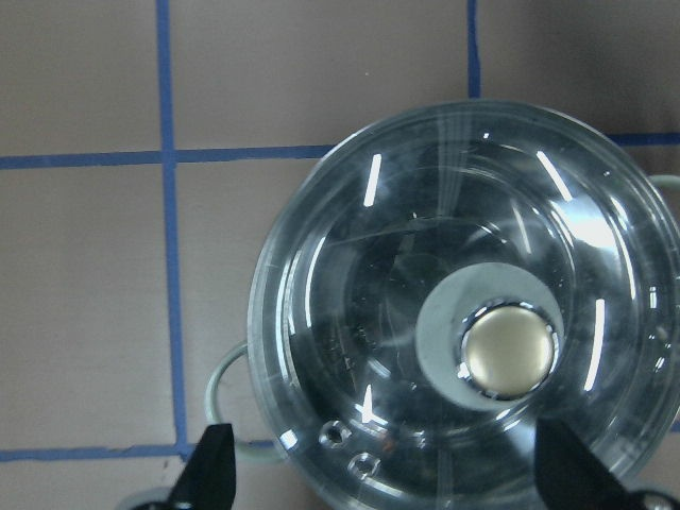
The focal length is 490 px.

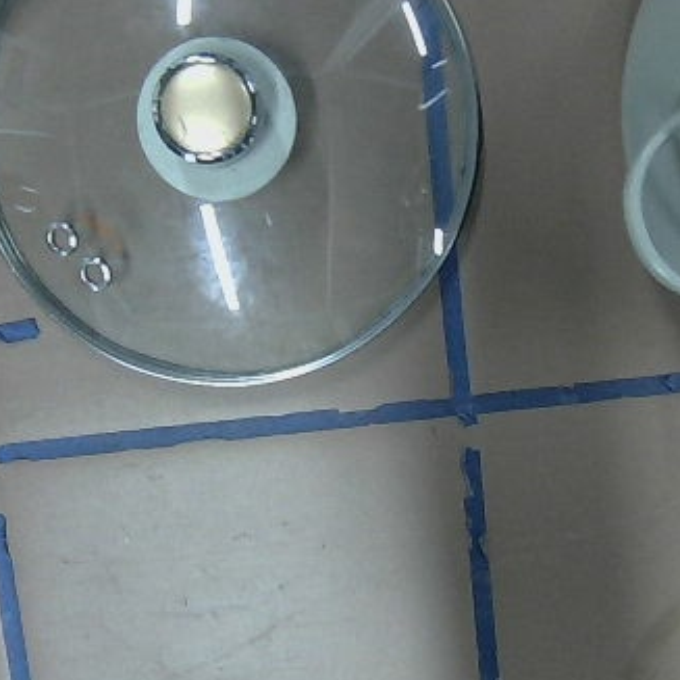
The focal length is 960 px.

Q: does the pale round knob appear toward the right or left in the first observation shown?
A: right
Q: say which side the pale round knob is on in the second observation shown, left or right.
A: left
